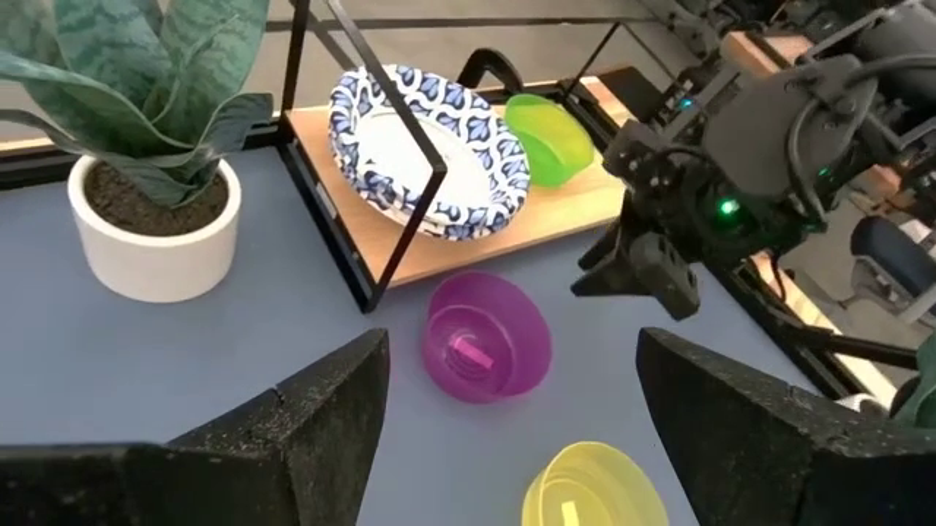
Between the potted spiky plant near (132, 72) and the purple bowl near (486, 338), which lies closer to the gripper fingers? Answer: the potted spiky plant
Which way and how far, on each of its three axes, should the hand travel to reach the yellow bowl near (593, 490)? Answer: right: 87 millimetres, down: 245 millimetres and forward: 201 millimetres
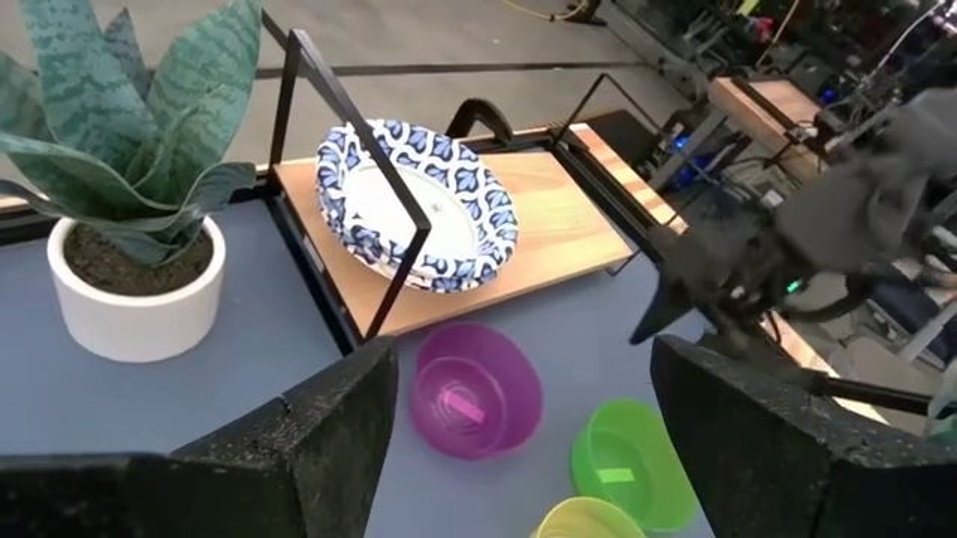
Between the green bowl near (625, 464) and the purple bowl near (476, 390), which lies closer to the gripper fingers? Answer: the purple bowl
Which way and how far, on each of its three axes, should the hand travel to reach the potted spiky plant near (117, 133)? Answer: left: 205 millimetres, up: 39 millimetres and forward: 167 millimetres
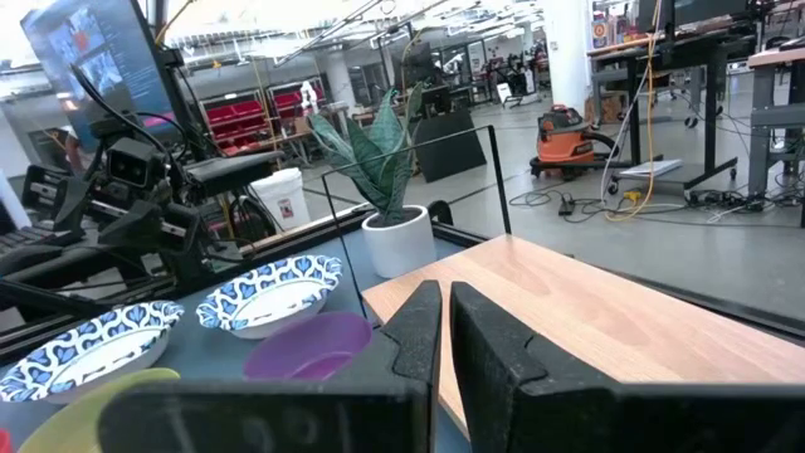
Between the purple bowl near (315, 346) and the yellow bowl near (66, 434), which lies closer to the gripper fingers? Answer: the purple bowl
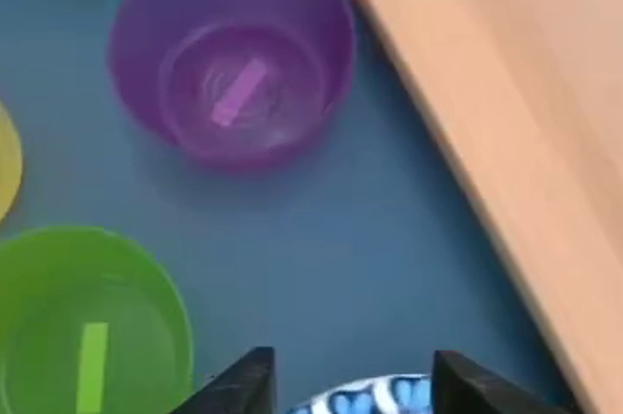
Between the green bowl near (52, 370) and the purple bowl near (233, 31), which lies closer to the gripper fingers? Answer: the green bowl
